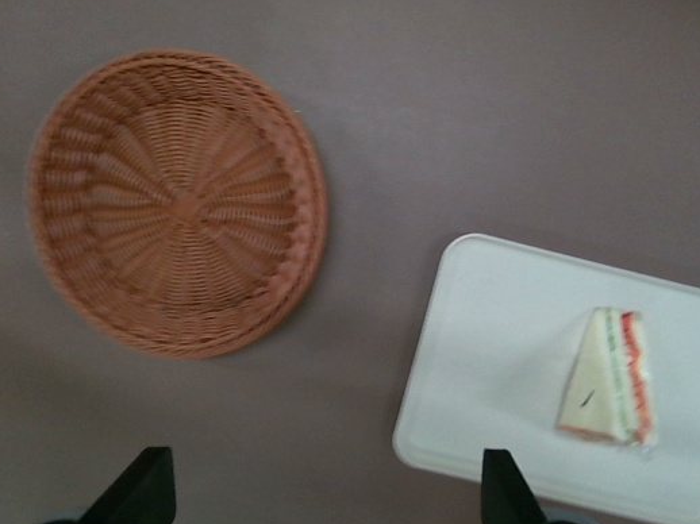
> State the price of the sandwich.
Can't tell from the photo.
> What is the distance between the camera and the cream tray @ 503,347? A rough figure will do.
~0.55 m
> How far into the scene is the sandwich @ 611,378, counting from the camera? A rough figure will do.
~0.55 m
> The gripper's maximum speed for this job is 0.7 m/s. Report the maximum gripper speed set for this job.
The maximum gripper speed is 0.7 m/s.
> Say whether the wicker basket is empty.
Yes, the wicker basket is empty.
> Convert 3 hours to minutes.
180 minutes.
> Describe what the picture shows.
A round woven basket and a pale tray holding a wedge-shaped wrapped sandwich sit on a gray surface, with two dark gripper fingers at the bottom edge.
